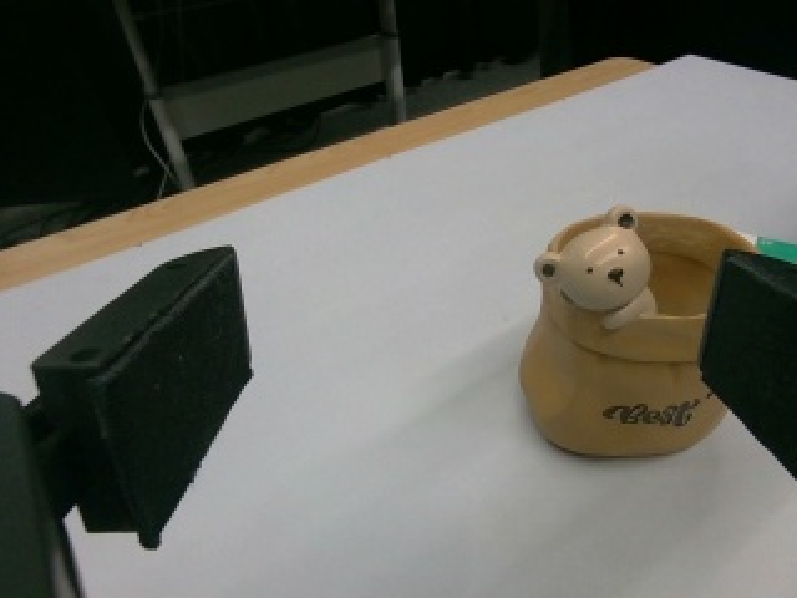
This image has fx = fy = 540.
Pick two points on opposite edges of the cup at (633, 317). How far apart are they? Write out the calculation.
Real size ~ 10.0 cm
Edge pixels: (610, 457), (652, 213)
Size in the image = sqrt((652 - 610)**2 + (457 - 213)**2) = 248 px
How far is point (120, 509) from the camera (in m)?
0.067
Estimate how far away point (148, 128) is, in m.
1.590
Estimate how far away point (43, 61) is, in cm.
137.9
